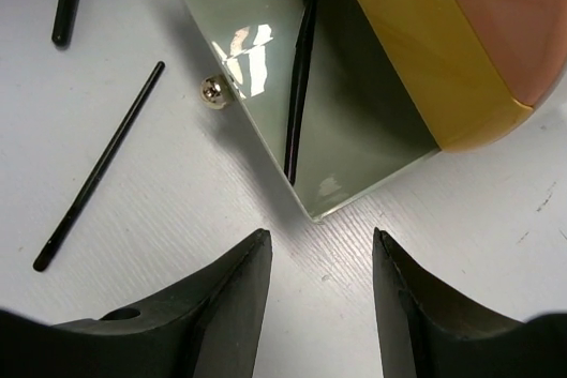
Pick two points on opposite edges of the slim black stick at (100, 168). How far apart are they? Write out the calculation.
Actual span: about 17.7 cm
Opposite edges: (37, 270), (164, 65)
Span in the image = sqrt((164 - 37)^2 + (270 - 65)^2) = 241 px
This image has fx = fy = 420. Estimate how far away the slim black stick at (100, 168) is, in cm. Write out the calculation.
Depth = focal length * actual span / span in the image = 420 * 17.7 / 241 = 30.8 cm
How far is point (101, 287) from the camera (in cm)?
30.0
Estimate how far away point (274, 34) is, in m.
0.317
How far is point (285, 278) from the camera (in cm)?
32.1
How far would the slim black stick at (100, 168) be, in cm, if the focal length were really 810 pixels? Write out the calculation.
Depth = focal length * actual span / span in the image = 810 * 17.7 / 241 = 59.5 cm
